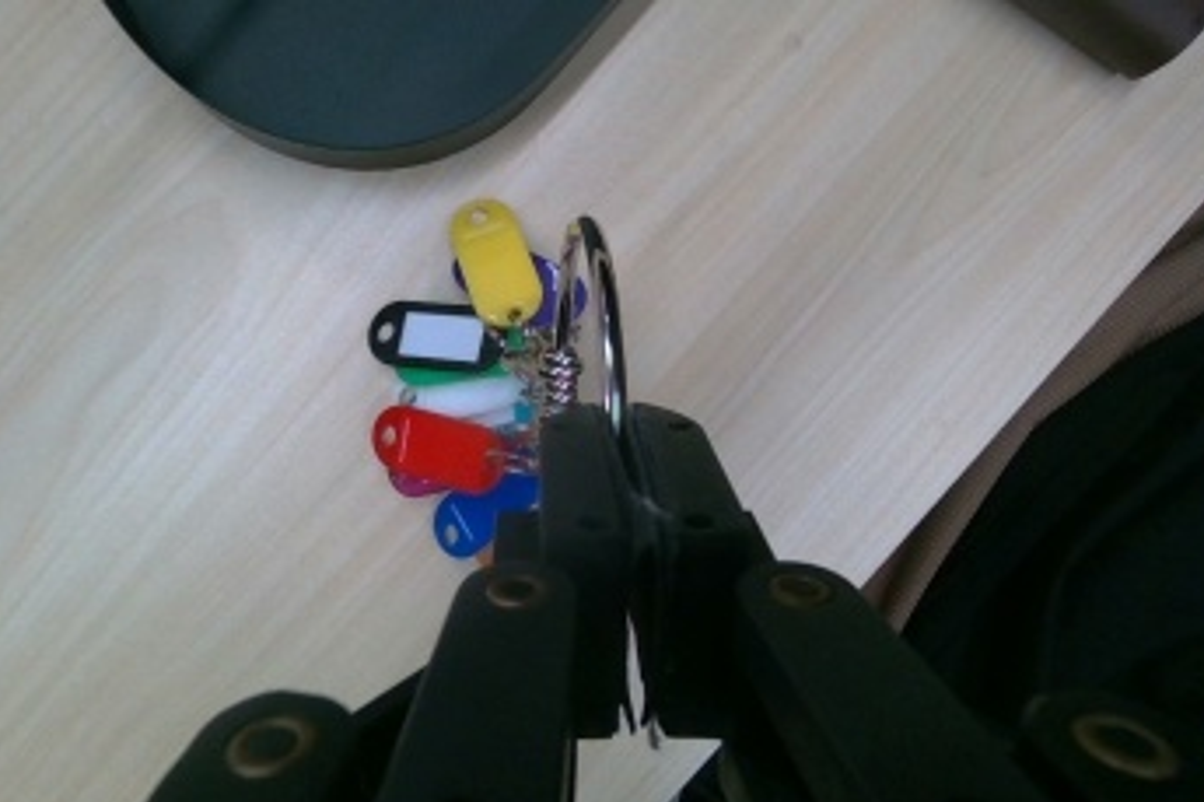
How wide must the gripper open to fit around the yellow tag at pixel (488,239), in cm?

2.1 centimeters

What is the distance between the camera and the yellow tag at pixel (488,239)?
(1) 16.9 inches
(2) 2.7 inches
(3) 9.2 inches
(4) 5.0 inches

3

